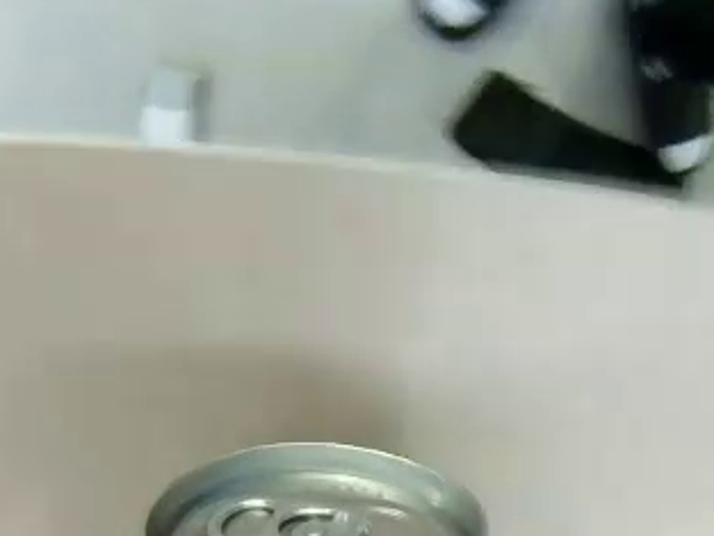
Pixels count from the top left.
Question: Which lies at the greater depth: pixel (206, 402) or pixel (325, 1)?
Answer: Pixel (325, 1)

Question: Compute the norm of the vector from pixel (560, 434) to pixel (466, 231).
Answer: 5.0 cm

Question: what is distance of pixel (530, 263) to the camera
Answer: 16.2 cm

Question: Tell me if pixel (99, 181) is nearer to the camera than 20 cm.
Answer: Yes

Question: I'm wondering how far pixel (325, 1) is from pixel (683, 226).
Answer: 64.2 cm

